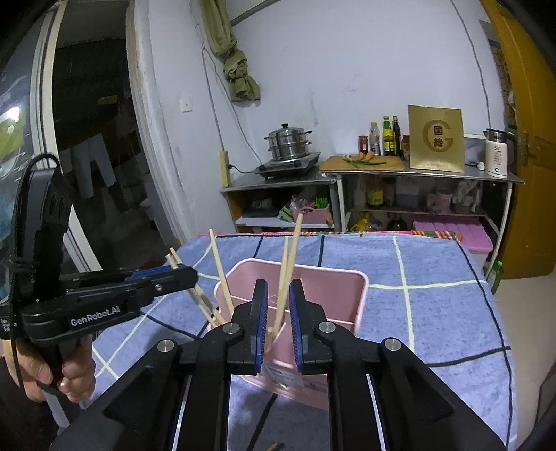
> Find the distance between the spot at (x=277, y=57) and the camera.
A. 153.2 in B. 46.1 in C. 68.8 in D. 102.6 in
B
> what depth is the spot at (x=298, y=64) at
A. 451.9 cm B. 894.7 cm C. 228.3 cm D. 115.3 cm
D
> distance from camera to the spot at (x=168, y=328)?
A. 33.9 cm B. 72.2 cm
A
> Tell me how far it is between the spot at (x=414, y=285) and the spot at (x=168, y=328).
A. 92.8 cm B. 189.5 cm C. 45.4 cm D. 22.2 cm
C
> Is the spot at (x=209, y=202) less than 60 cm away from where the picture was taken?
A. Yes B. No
B
